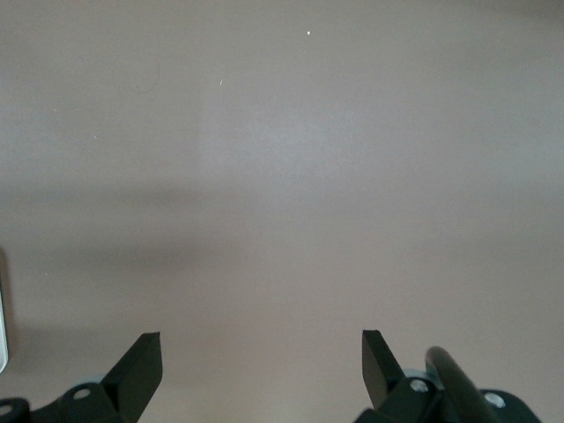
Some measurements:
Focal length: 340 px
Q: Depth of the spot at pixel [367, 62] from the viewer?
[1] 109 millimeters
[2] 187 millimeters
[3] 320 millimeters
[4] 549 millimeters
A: 4
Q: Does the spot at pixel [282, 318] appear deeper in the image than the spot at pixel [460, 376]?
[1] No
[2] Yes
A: 2
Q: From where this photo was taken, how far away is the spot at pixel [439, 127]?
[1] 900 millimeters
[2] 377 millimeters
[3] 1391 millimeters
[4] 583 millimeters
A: 4
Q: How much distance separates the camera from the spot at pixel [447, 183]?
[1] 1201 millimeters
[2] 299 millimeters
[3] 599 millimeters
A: 3
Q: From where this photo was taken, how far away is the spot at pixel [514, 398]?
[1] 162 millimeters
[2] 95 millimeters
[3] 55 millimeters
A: 2
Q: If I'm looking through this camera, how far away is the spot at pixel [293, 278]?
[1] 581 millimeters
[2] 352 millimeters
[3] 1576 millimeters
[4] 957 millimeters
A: 1
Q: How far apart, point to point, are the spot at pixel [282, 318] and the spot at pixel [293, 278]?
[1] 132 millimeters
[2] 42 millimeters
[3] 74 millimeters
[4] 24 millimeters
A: 3
